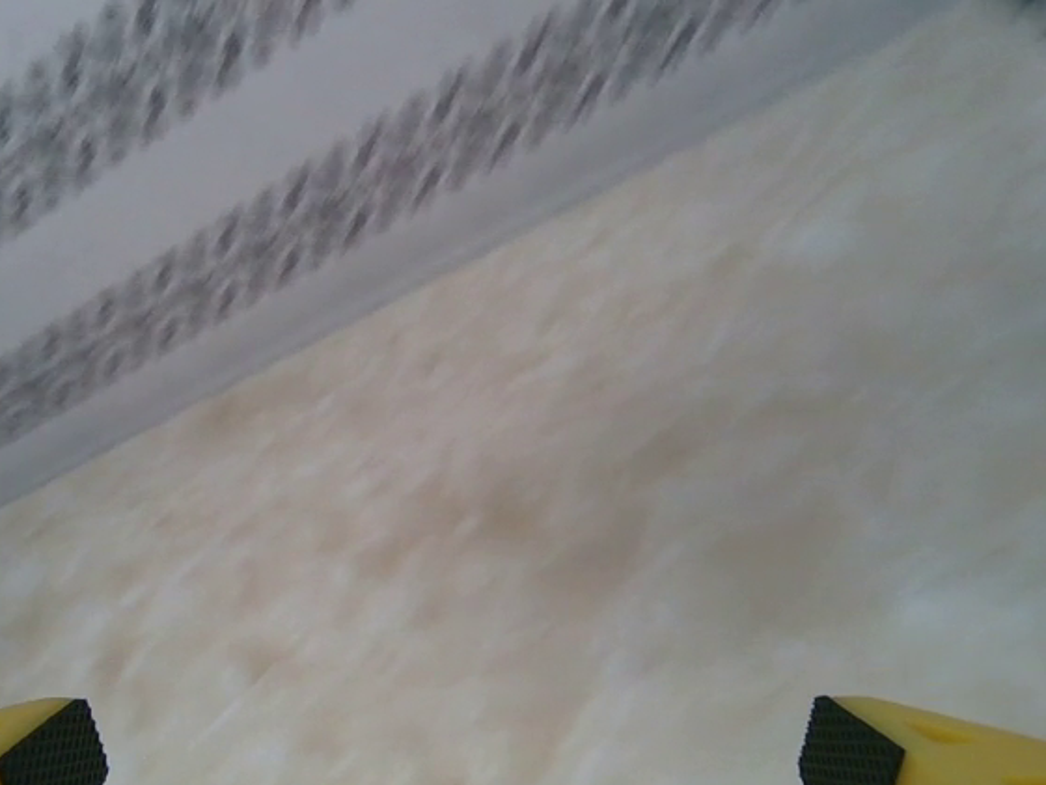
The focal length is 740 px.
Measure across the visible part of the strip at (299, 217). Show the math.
Physical size ≈ 6.4 cm
Edges: (280, 183), (325, 263)
Apparent size = √((325 - 280)² + (263 - 183)²) = 92 px
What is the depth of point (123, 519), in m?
0.553
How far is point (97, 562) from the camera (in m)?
0.540
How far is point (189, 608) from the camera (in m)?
0.459
